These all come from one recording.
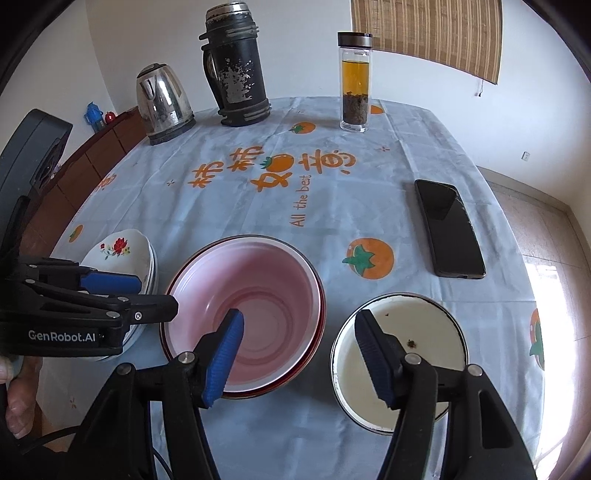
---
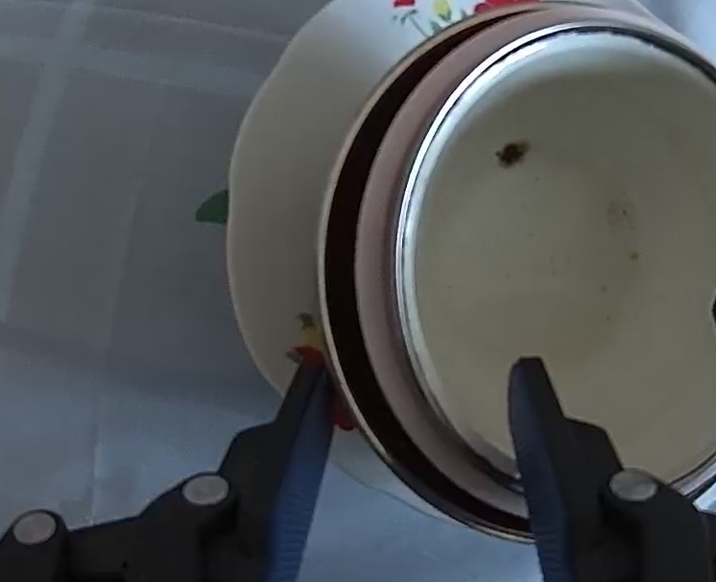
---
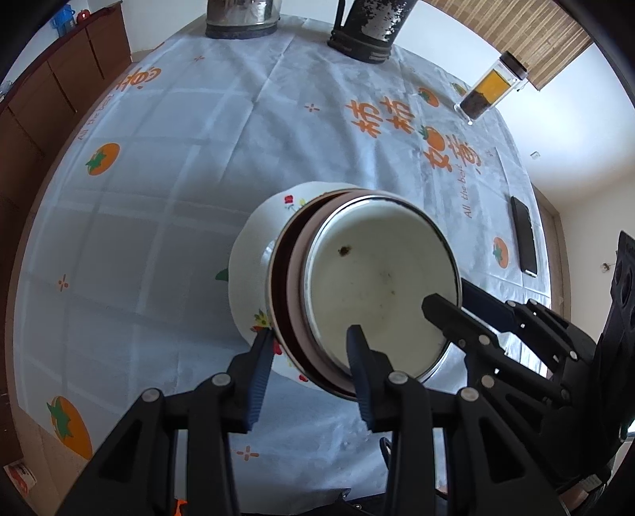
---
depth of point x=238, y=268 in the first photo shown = 19cm
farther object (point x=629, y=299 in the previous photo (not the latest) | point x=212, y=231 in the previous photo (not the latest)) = Point x=212, y=231 in the previous photo (not the latest)
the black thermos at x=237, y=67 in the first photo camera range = 35cm
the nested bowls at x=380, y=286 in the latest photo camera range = 17cm
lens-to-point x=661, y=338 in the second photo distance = 15cm
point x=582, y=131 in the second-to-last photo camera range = 15cm
